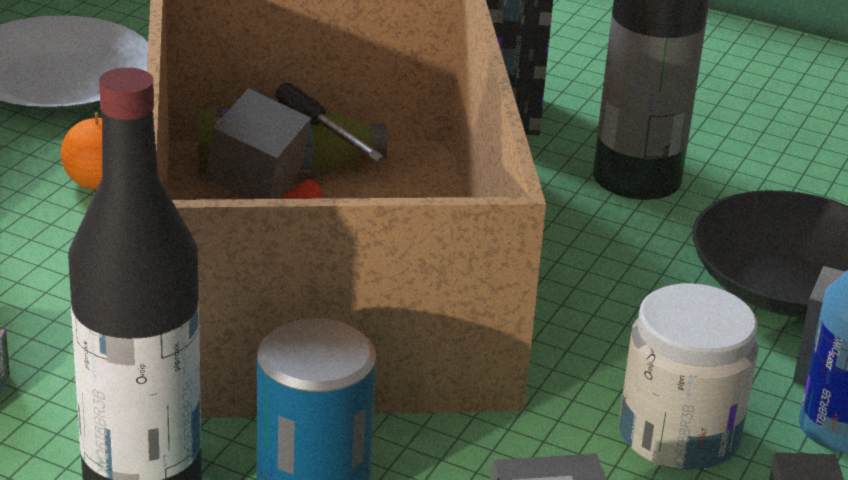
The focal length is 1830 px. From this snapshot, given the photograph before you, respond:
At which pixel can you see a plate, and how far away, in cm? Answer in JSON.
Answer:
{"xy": [63, 59], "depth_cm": 166.6}

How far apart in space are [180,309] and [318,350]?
10.2 centimetres

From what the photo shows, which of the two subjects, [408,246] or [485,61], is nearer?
[408,246]

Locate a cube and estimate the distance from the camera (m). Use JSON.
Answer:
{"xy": [257, 147], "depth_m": 1.397}

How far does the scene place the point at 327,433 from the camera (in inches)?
44.45

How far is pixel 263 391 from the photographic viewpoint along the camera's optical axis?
1.132 metres

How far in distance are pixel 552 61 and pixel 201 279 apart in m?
0.628

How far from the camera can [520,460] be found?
1109 mm

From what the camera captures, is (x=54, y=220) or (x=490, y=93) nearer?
(x=490, y=93)

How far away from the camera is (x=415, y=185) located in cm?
151.5

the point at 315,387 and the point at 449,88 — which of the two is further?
the point at 449,88

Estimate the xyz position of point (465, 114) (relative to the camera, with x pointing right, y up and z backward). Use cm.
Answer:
(3.4, 10.2, -148.9)

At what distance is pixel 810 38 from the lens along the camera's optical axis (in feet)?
5.881

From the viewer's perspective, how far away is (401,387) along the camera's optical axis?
4.110ft

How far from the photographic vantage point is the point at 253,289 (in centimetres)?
119.6

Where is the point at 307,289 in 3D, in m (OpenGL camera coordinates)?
(-0.076, -0.033, -1.200)

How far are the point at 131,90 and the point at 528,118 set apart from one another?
2.085ft

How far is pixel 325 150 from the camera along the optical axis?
149.2 centimetres

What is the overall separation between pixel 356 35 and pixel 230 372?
0.392 metres
